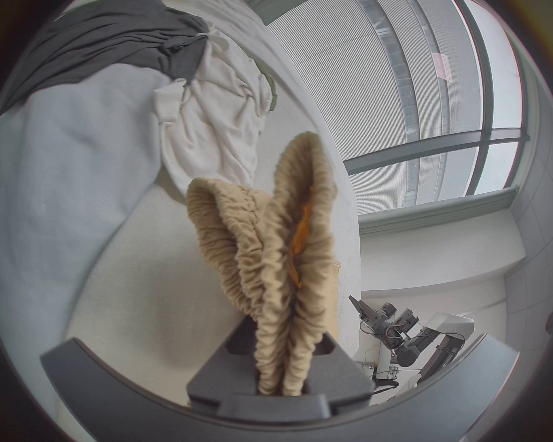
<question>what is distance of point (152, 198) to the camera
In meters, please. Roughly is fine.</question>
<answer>0.10 meters.</answer>
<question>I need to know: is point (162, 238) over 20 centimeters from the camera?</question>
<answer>No</answer>
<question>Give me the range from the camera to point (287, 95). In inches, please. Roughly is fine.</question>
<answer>Somewhere near 14 inches.</answer>
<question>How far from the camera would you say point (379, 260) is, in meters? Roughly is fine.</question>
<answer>The camera is 1.66 meters from point (379, 260).</answer>
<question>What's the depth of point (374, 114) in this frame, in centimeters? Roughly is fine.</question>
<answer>Looks like 88 centimeters.</answer>
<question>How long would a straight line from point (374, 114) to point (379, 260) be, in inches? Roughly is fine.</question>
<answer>They're about 66 inches apart.</answer>
